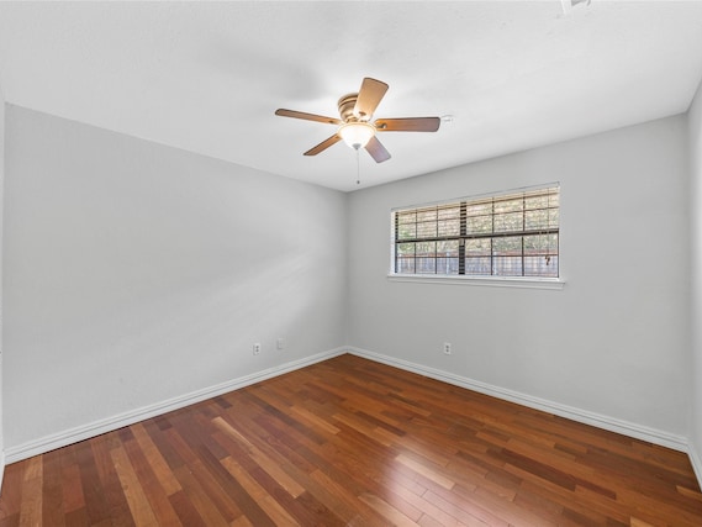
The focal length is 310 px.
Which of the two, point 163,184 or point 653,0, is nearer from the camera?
point 653,0

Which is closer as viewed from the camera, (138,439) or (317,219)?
(138,439)

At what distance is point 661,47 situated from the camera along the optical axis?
1528 millimetres

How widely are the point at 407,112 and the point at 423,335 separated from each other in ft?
8.02

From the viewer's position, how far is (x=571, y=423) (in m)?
2.58

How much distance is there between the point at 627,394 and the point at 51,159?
4596mm

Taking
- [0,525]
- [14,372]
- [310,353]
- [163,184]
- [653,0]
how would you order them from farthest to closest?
[310,353] → [163,184] → [14,372] → [0,525] → [653,0]

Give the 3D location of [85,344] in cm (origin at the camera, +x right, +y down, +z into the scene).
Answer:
(-201, 62, 235)

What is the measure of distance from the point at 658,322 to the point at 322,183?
11.3 ft

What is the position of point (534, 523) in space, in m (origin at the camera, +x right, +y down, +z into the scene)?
(0.94, 1.33, 1.60)

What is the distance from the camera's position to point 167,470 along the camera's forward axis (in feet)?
6.53

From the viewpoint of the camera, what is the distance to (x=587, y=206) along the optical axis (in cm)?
258

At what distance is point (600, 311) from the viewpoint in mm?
2525

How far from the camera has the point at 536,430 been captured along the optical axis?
2475mm

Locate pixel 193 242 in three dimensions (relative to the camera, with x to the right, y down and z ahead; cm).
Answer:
(-149, -20, 294)

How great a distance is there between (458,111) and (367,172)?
150 centimetres

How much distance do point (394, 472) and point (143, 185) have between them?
9.56 feet

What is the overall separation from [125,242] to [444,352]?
325 centimetres

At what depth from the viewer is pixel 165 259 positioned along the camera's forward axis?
2766mm

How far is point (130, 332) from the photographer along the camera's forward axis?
2.56 m

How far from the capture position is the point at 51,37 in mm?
1440

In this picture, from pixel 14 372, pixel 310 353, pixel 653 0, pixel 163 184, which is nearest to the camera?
pixel 653 0

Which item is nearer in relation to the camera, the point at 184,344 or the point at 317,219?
the point at 184,344
